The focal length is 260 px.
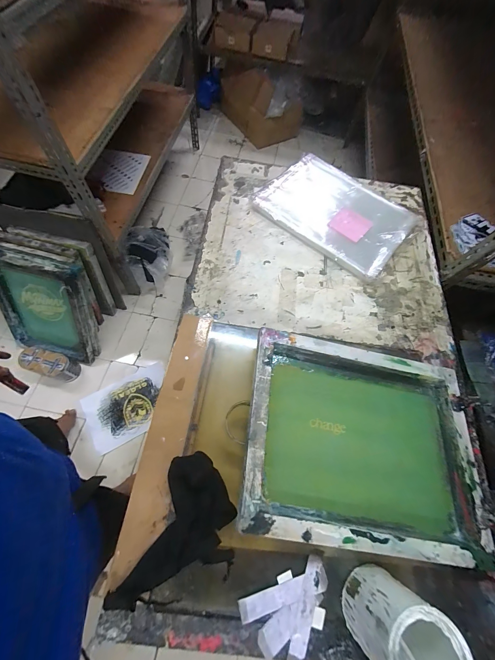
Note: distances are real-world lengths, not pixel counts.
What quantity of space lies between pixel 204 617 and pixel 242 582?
0.242ft

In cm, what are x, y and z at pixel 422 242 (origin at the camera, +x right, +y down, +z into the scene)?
(54.2, -27.3, 80.1)

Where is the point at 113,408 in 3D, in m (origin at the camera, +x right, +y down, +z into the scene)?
(-0.647, 0.379, 1.251)

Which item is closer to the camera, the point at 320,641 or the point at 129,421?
the point at 320,641

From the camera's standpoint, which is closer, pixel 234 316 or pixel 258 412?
pixel 258 412

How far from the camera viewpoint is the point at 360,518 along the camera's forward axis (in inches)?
18.73

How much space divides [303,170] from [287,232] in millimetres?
245

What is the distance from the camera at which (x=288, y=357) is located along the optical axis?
0.58 meters

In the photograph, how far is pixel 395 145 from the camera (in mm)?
1554

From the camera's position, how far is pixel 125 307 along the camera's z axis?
56.28 inches

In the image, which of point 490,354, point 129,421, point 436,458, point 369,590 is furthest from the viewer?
point 129,421

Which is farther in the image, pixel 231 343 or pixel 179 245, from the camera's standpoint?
pixel 179 245

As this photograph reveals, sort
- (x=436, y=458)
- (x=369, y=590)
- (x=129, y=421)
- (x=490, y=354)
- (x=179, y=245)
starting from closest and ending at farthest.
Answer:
(x=369, y=590) → (x=436, y=458) → (x=490, y=354) → (x=129, y=421) → (x=179, y=245)

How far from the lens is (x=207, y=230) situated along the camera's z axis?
75.4 centimetres

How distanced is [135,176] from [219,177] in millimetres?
767

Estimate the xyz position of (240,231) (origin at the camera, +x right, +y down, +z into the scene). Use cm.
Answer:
(-2.2, -29.4, 77.0)

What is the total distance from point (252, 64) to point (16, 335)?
224.1 centimetres

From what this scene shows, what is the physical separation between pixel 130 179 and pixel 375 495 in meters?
1.62

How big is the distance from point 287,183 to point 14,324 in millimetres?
1375

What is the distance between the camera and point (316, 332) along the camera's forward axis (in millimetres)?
661

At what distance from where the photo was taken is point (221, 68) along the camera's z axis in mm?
1973

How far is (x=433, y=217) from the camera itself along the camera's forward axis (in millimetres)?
831

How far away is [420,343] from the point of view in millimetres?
665
